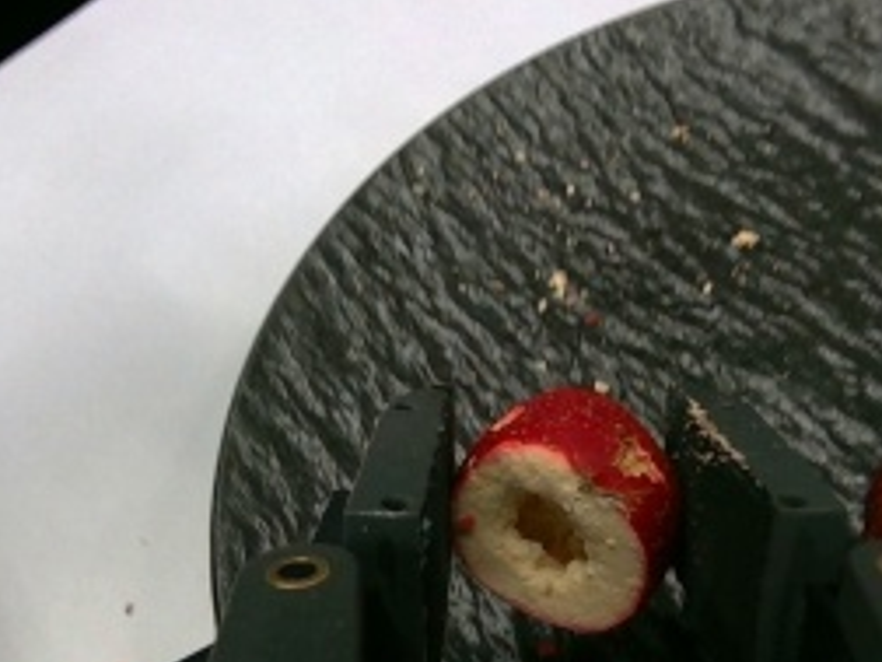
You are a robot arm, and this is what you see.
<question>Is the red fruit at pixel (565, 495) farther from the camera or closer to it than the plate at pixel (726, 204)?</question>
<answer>closer</answer>
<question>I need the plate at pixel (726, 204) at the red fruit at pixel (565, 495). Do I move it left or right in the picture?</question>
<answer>left</answer>
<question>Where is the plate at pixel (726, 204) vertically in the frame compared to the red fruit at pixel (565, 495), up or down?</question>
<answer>up</answer>
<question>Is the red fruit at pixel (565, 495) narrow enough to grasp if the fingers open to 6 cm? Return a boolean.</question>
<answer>true</answer>
